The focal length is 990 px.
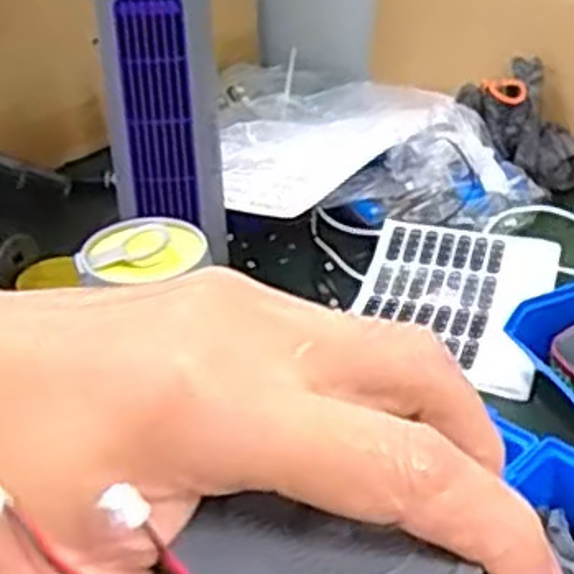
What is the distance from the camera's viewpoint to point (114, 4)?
712 millimetres

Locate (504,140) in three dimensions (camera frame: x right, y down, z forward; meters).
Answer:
(0.219, -0.148, 0.986)

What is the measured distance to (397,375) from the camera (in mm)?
232

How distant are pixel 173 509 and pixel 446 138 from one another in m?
0.739

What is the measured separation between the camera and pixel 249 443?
201 millimetres

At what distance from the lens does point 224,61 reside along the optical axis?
1298mm

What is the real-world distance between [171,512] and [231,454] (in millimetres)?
19

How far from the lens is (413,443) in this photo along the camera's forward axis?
207 millimetres

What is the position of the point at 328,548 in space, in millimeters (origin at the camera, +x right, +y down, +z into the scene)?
(9, 56, 221)

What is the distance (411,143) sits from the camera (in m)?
0.911

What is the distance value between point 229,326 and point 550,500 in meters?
0.458

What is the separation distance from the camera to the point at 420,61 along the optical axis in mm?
1104

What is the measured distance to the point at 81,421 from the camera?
207 mm

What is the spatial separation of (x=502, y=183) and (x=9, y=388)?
77.4 cm

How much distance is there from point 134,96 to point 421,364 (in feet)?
1.913

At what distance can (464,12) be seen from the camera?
103.4 centimetres

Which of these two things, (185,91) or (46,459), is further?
(185,91)

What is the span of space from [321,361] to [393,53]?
95.2 centimetres

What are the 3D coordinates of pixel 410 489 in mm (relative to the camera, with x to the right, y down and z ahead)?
(25, 40, 203)
